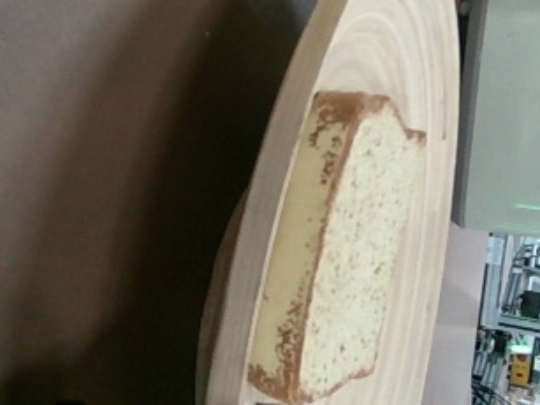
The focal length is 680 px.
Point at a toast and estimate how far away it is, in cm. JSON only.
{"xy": [347, 243], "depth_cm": 22.1}
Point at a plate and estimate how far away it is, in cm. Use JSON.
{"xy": [417, 43], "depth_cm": 30.0}
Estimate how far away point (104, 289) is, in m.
0.173
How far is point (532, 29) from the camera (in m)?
0.606
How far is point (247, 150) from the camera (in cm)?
24.1
